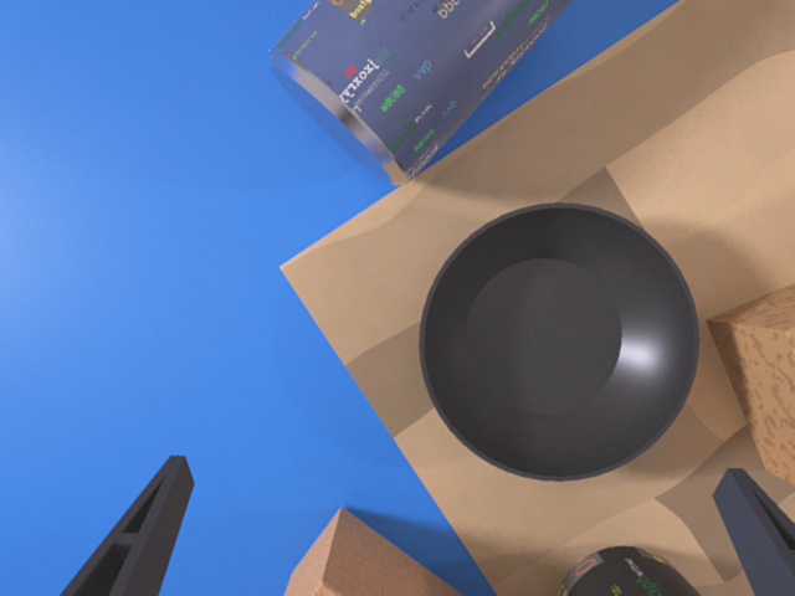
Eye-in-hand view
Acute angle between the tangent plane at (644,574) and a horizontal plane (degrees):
90°
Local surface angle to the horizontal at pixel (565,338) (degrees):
0°
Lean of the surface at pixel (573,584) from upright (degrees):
0°
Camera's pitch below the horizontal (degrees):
88°
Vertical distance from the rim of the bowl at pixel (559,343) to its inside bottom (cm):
2.6 centimetres
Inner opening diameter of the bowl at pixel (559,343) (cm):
11.3 centimetres
